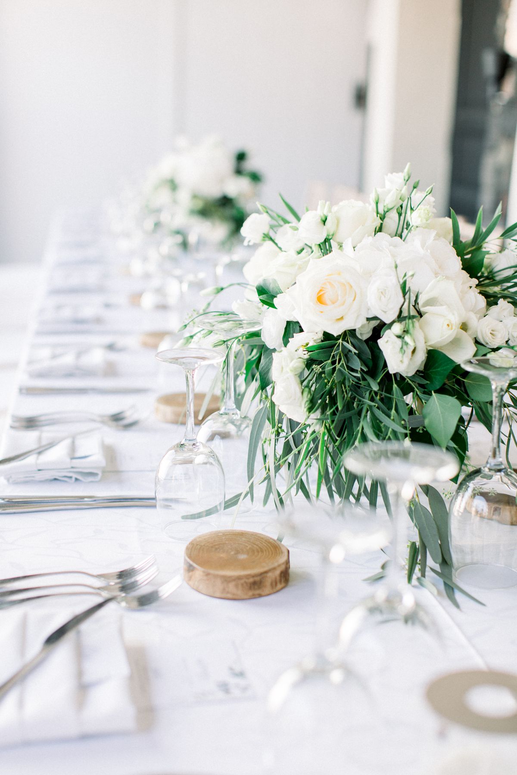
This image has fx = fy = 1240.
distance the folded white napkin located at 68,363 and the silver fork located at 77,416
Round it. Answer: 0.3 meters
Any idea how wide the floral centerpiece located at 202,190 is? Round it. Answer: 0.3 meters
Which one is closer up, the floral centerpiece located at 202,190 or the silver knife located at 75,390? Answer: the silver knife
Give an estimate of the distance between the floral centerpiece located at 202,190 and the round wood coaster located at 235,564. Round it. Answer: 2.0 meters
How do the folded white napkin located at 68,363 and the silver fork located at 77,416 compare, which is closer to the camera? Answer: the silver fork
